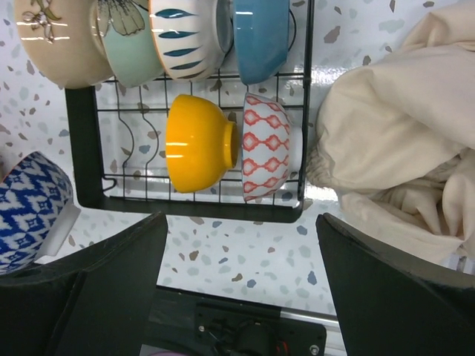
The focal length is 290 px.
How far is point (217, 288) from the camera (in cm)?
44.7
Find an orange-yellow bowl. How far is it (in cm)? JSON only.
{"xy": [202, 148], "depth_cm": 28.7}
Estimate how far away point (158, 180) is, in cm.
42.4
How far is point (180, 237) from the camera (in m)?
0.439
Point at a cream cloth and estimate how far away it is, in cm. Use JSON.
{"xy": [395, 152], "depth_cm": 28.5}
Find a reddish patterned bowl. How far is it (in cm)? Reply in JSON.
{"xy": [272, 147], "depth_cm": 26.8}
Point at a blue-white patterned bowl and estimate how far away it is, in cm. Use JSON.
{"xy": [37, 188], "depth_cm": 23.8}
